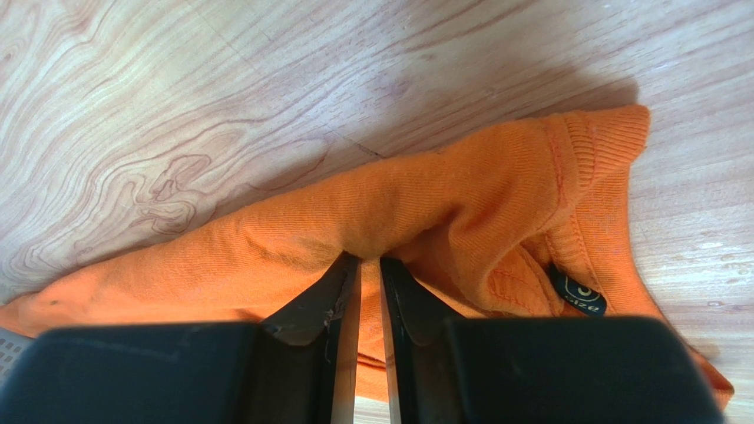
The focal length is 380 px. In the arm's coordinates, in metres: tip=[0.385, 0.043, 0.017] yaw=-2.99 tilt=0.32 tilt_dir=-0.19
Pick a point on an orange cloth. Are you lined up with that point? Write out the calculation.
Orange cloth: at (501, 205)
Where the gripper would land: (373, 247)
Offset right in the image ~ 0.040 m
Offset up in the image ~ 0.045 m
Image right, in the arm's axes = (cos(yaw), sin(yaw)) = (cos(-2.99), sin(-2.99)) = (-0.989, -0.151)
Image up, in the arm's axes = (-sin(yaw), cos(yaw)) = (0.151, -0.989)
Move = offset right * image right + offset up * image up = 0.040 * (-0.989, -0.151) + 0.045 * (0.151, -0.989) = (-0.033, -0.051) m
New position = tip + move = (0.385, 0.043) + (-0.033, -0.051) = (0.352, -0.008) m
Length of the move = sqrt((-0.033)**2 + (-0.051)**2) = 0.061 m
Lined up (within 0.02 m)? 0.061 >= 0.02, so no
